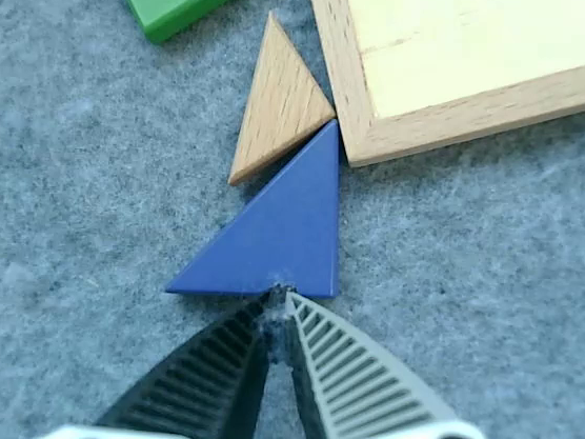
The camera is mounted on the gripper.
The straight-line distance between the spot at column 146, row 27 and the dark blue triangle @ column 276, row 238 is 2.7 inches.
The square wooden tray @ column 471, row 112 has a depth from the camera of 4.6 inches.
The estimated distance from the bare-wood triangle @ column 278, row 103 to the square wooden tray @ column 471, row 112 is 1.9 inches.
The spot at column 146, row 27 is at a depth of 5.2 inches.
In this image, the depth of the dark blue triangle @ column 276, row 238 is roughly 4.8 inches.
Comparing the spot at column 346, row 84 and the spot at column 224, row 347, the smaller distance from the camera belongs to the spot at column 224, row 347.
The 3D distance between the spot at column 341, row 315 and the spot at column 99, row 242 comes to 2.9 inches.
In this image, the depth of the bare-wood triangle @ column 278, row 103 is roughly 4.9 inches.
